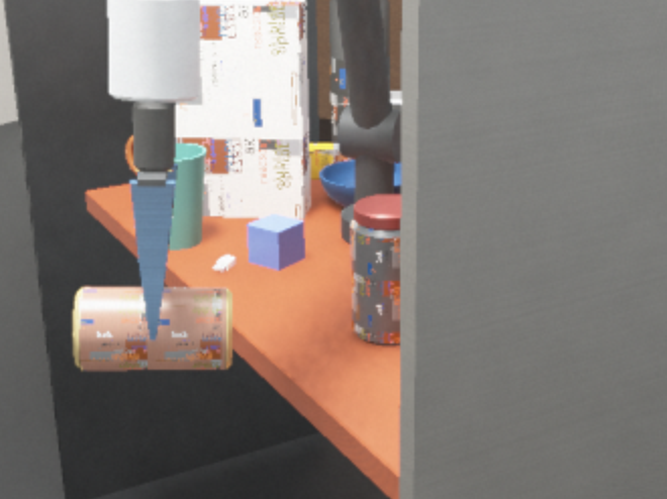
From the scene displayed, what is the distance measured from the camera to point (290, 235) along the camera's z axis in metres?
1.232

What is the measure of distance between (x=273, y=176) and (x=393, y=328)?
0.407 metres

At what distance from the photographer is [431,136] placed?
2.314ft

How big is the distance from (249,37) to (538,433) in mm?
675

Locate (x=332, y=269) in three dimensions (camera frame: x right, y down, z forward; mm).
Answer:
(-1, 23, 1231)

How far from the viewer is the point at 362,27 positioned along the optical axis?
1.174m

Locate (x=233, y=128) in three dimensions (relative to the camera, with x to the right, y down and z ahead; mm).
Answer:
(-125, -152, 1362)

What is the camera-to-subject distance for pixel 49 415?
2.345m

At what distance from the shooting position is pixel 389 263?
3.304 ft

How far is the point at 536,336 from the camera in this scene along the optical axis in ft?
2.649

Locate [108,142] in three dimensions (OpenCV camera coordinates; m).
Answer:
(-0.380, -0.181, 1.844)

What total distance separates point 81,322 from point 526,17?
0.403m

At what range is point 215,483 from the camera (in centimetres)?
208.3

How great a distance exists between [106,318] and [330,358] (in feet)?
0.832

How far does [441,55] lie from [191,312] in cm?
29.8

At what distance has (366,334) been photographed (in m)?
1.041

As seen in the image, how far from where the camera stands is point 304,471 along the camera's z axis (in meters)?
2.116
